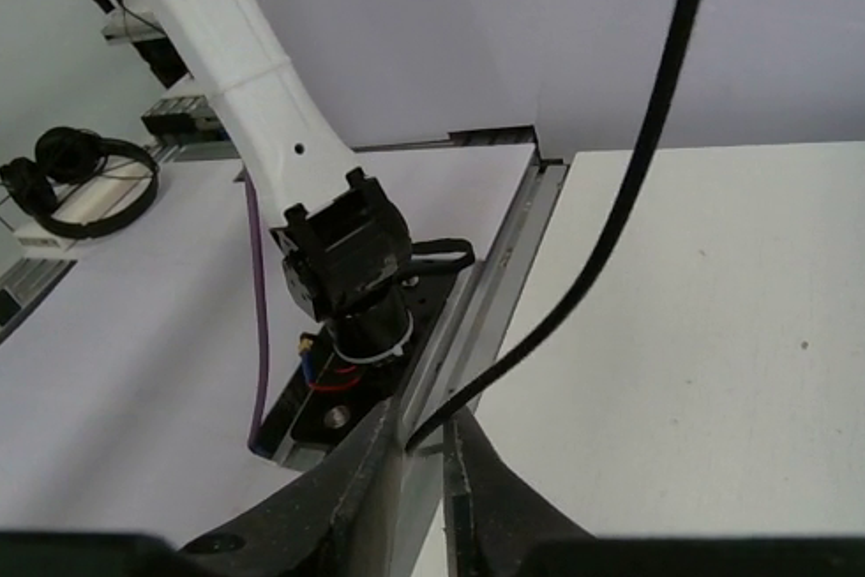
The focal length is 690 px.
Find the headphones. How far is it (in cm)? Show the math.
Location: (71, 157)
Edges: (34, 219), (133, 144)
Size in pixels = sqrt((133 - 34)^2 + (219 - 144)^2) = 124 px
Real size ≈ 16.0 cm
Depth = focal length * real size / size in pixels = 690 * 16.0 / 124 = 89.0 cm
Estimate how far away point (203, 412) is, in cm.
56.1
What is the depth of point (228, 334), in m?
0.626
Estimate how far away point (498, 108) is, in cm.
72.9
